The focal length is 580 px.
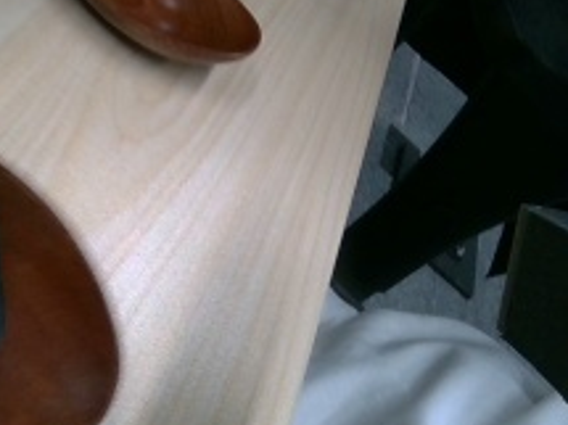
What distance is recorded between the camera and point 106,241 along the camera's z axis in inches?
4.82

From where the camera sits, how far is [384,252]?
1.398ft

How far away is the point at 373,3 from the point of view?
25.9 centimetres

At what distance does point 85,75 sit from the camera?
0.137 metres

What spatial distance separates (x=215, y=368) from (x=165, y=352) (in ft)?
0.042

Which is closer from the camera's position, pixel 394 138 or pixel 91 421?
pixel 91 421

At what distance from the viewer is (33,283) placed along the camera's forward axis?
0.291 feet

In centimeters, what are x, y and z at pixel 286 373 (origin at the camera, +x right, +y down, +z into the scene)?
(0.0, 3.9, 14.0)

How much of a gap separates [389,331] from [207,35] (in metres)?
0.182

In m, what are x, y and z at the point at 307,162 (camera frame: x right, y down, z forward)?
(0.007, -0.016, 0.180)

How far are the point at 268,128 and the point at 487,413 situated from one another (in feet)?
0.467

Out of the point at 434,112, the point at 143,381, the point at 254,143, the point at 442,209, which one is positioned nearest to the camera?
the point at 143,381

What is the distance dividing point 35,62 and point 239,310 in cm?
7.7

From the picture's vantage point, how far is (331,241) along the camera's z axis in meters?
0.172

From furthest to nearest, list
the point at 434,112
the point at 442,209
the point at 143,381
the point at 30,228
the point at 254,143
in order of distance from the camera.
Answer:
the point at 434,112 > the point at 442,209 > the point at 254,143 > the point at 143,381 > the point at 30,228

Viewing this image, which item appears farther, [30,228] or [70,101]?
[70,101]

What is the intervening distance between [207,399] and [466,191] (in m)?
0.287

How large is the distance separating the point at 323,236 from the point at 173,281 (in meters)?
0.055

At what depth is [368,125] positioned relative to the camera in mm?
213

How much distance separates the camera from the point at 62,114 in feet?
0.418

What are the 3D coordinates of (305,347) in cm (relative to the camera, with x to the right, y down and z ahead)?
(0.5, 3.4, 14.8)

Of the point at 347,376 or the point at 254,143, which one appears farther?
the point at 347,376

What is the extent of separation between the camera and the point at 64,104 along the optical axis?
5.09 inches
